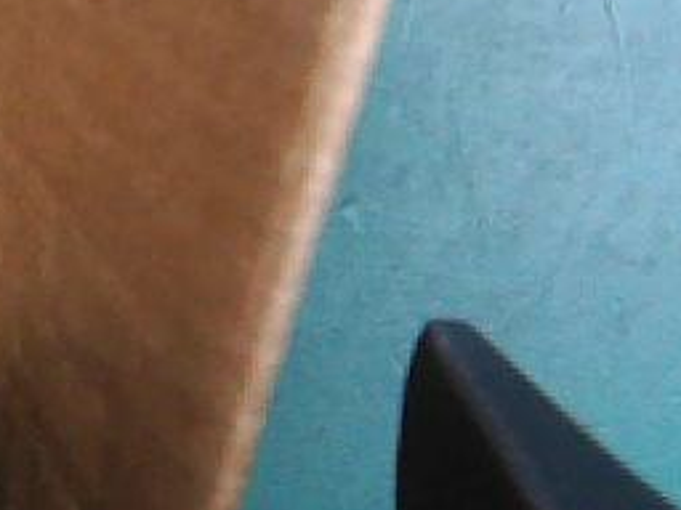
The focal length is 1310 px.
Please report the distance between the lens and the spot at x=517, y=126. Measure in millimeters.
around 194mm
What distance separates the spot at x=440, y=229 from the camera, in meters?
around 0.197m
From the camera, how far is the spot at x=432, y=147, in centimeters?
around 19.3cm
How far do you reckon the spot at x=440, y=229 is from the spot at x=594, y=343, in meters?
around 0.029m
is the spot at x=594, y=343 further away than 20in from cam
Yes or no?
no
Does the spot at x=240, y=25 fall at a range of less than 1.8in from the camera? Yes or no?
no
